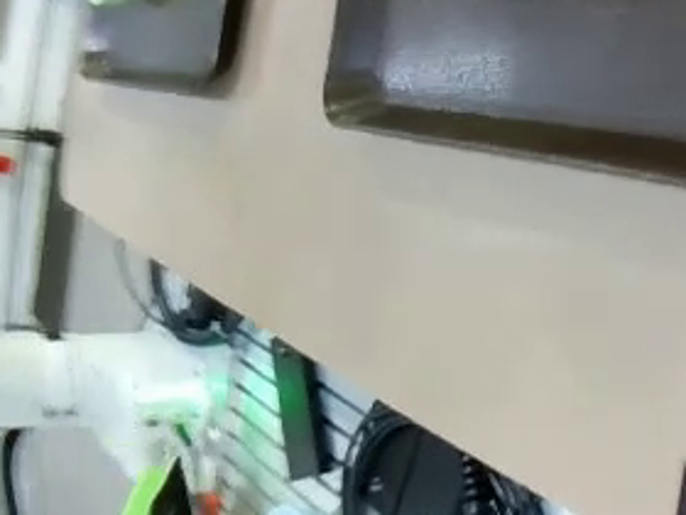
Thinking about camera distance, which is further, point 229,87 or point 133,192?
point 133,192

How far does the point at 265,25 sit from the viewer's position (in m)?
0.67

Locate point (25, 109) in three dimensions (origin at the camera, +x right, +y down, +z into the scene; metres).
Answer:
(-1.570, -0.715, 4.158)

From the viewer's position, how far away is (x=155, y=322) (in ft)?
3.43

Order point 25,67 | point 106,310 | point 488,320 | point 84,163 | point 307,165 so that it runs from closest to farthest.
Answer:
point 488,320 < point 307,165 < point 84,163 < point 106,310 < point 25,67

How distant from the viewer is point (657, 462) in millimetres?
364

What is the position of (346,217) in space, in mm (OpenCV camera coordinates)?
(2, -26, 572)

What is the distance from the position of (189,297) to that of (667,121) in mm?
743

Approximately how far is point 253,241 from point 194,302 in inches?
14.00

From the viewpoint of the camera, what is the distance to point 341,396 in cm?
82.4

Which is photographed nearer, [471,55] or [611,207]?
[611,207]

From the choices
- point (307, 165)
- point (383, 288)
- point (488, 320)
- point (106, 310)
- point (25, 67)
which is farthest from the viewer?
point (25, 67)

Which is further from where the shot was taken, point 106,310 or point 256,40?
point 106,310

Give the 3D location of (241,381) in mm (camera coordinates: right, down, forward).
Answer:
(-114, 138, 983)

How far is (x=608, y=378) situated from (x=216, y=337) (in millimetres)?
664

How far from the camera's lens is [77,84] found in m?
1.10

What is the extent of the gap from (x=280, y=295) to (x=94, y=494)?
10.757 feet

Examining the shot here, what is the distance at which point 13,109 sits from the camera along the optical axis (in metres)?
4.12

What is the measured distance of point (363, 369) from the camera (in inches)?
21.55

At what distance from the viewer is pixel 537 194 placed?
0.43 m

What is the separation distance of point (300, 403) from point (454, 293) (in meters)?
0.41

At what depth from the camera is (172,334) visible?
3.450 ft

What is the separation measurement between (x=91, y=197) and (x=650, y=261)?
770 millimetres
